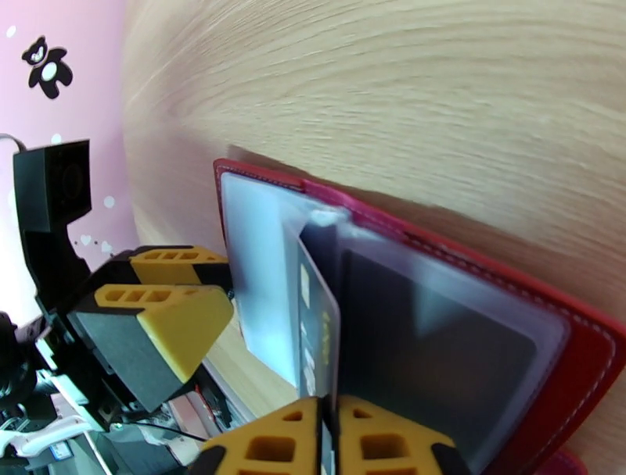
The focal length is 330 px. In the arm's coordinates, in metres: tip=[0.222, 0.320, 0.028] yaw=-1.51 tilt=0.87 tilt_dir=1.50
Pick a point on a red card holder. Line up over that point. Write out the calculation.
Red card holder: at (591, 357)
Going straight down, the gripper lands at: (372, 382)
Gap right in the image: about 0.059 m
Gap up in the image: about 0.041 m
Image right, in the arm's axes = (cos(yaw), sin(yaw)) = (cos(-1.51), sin(-1.51)) = (0.061, -0.998)
Image up, in the arm's axes = (-sin(yaw), cos(yaw)) = (0.998, 0.061)
Move = gap right * image right + gap up * image up = 0.059 * (0.061, -0.998) + 0.041 * (0.998, 0.061) = (0.045, -0.056) m
Goal = tip + move = (0.222, 0.320) + (0.045, -0.056) = (0.267, 0.264) m
Length of the move = sqrt(0.045^2 + (-0.056)^2) = 0.072 m
Lined up to begin with (within 0.02 m)? 0.072 >= 0.02, so no
